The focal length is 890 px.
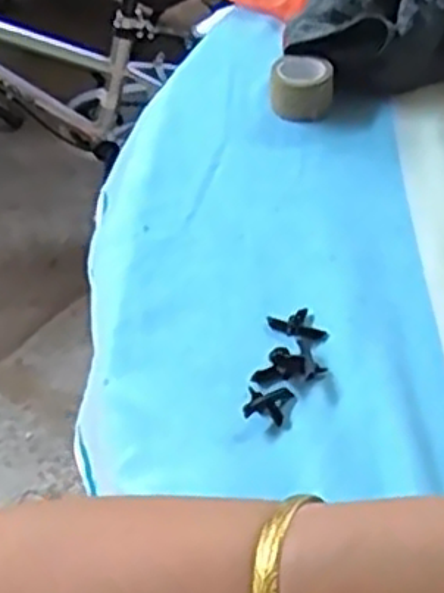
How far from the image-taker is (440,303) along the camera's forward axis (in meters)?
0.411

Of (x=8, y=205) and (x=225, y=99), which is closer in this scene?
(x=225, y=99)

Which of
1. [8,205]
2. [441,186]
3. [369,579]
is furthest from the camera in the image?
[8,205]

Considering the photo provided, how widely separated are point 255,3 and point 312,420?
387 mm

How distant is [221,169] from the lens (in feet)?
1.665

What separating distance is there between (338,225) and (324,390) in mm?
112

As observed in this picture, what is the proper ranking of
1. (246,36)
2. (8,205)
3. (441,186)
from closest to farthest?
(441,186)
(246,36)
(8,205)

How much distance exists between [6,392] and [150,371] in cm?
124.2

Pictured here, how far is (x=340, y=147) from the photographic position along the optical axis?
0.519 m

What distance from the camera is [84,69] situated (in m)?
1.631

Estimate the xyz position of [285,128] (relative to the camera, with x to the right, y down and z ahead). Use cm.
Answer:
(3.9, -10.0, 53.3)

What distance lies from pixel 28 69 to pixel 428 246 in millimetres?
1295

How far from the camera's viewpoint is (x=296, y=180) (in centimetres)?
49.7

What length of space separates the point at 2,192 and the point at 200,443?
1.731 m

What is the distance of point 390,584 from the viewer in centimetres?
23.9

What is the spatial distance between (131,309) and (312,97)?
192 mm

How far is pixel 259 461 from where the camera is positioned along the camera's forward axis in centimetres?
36.1

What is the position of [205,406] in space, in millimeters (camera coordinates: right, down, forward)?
(-7, 47, 379)

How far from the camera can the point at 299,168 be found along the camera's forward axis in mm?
505

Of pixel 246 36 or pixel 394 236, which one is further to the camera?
pixel 246 36

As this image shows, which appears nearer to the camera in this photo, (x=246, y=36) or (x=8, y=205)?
(x=246, y=36)

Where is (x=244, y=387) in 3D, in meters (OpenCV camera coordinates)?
(0.010, 0.039, 0.382)

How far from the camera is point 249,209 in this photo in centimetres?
47.9
